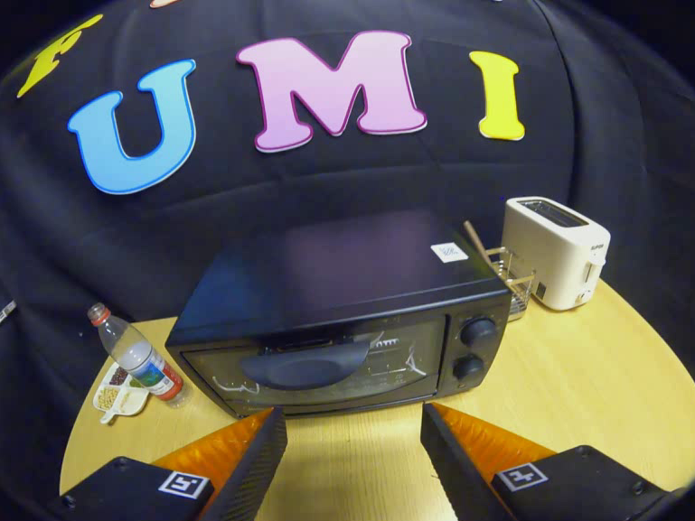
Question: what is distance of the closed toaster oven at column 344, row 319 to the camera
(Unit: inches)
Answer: 8.8

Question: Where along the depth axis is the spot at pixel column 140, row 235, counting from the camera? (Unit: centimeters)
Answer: 59.0

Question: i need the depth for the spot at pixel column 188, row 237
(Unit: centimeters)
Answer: 62.7

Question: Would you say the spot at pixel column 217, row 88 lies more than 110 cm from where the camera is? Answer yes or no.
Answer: No.

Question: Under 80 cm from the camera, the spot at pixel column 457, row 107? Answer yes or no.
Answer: Yes.

